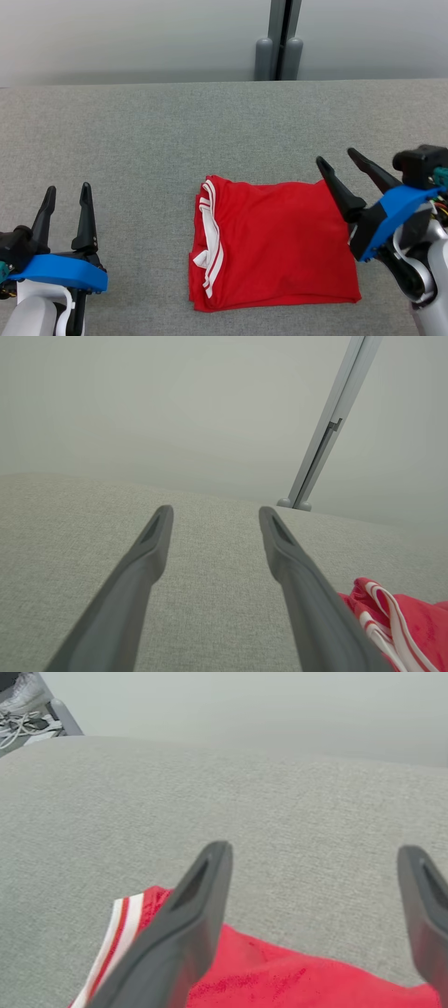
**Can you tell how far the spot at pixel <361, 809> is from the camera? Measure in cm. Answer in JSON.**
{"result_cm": 33.3}

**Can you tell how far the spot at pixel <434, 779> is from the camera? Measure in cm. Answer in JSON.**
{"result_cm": 34.2}

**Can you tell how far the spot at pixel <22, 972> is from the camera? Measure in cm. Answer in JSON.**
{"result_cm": 31.5}

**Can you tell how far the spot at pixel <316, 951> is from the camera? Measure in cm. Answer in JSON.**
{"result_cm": 24.7}

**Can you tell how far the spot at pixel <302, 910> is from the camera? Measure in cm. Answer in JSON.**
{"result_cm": 27.2}

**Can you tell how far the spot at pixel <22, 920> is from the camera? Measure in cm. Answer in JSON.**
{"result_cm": 35.4}

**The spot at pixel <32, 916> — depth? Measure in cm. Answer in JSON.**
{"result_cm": 35.5}

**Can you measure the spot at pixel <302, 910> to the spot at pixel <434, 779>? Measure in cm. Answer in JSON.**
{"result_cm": 18.0}

